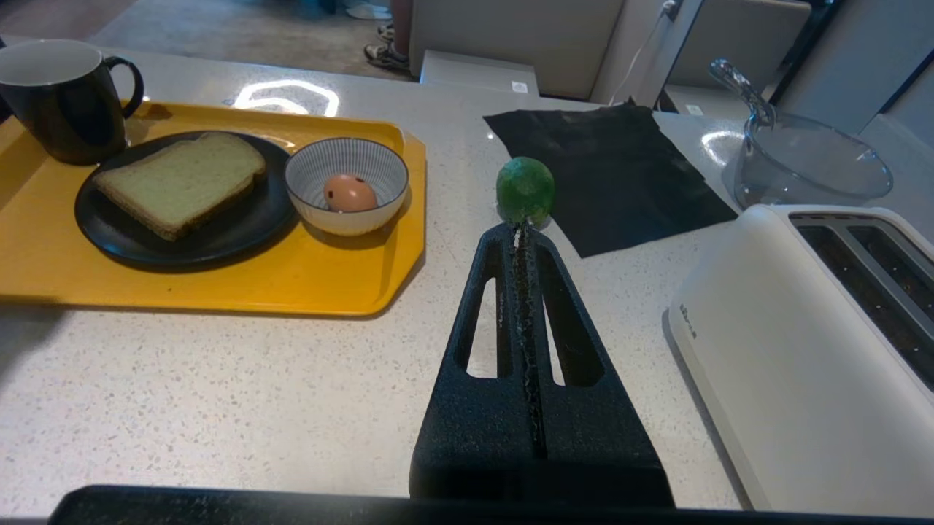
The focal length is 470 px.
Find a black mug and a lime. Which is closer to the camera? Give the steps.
Black mug: at (62, 98), depth ≈ 43.0 cm
Lime: at (525, 190), depth ≈ 48.0 cm
Compare the depths: 43.0 < 48.0
Closer to the camera: black mug
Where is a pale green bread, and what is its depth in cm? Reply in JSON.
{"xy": [180, 179], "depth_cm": 46.1}
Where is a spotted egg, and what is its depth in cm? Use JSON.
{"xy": [350, 192], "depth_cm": 44.9}
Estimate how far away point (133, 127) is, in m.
0.536
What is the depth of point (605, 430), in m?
0.076
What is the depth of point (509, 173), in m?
0.490
